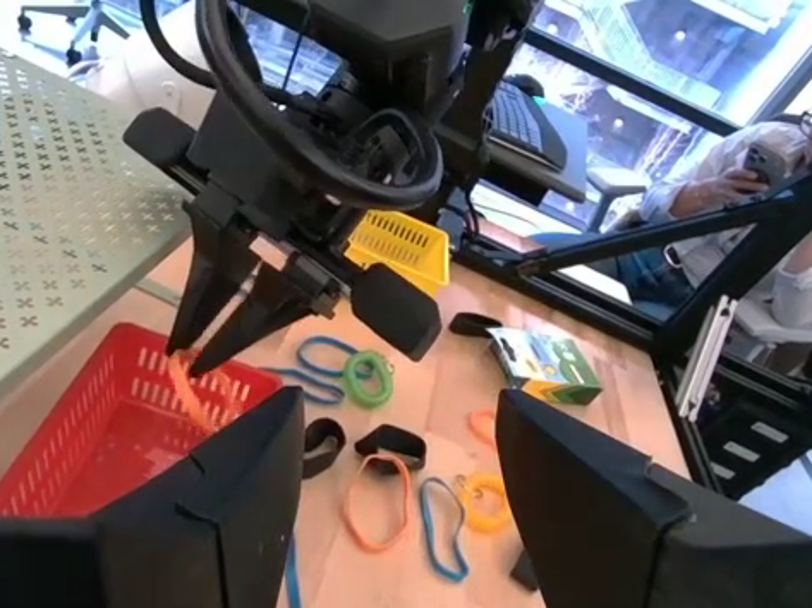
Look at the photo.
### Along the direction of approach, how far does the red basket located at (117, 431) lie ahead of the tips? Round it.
21 cm.

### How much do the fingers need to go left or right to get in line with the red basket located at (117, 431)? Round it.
Left: 16 cm.

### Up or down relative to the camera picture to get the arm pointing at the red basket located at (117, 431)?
Down.

